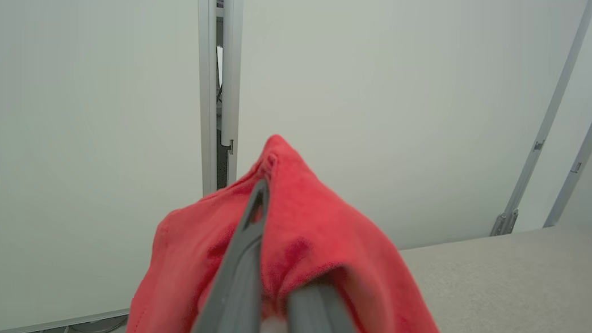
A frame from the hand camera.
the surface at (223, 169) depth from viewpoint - 0.61 meters.
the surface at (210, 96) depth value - 0.54 meters.
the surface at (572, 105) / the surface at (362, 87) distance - 0.76 meters.
